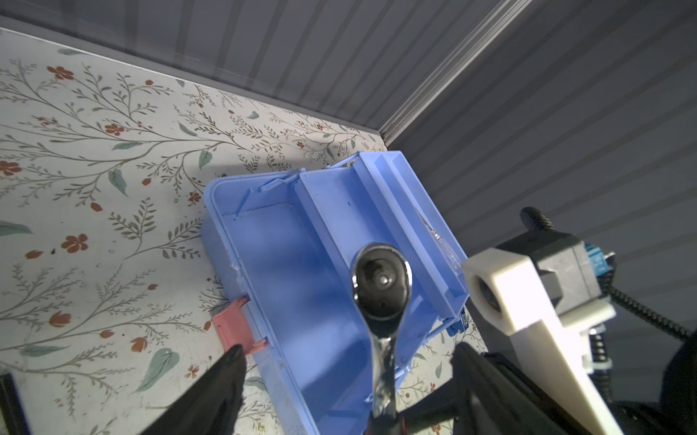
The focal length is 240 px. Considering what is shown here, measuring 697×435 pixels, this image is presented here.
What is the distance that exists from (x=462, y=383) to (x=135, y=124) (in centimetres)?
39.6

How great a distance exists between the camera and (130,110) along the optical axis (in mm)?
299

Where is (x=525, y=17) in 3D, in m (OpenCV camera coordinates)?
(0.374, -0.398, 0.520)

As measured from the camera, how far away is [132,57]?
0.340 meters

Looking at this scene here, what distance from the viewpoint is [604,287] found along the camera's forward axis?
4.50 inches

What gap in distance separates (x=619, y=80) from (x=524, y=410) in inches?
24.81

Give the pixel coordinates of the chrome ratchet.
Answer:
(380,282)

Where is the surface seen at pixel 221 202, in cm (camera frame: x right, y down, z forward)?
(-14.3, -1.6, 27.5)

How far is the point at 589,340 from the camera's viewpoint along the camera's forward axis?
0.124 metres

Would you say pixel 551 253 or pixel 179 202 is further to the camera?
pixel 179 202

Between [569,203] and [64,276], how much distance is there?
0.733 metres

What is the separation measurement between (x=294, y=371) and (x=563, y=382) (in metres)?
0.244

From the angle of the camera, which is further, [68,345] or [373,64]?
[373,64]

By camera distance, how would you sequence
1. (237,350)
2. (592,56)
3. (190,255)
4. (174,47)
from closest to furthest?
(237,350)
(190,255)
(174,47)
(592,56)

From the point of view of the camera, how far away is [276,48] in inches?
16.90

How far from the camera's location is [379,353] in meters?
0.111

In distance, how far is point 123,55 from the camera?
33.4cm

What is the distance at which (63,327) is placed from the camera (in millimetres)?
189
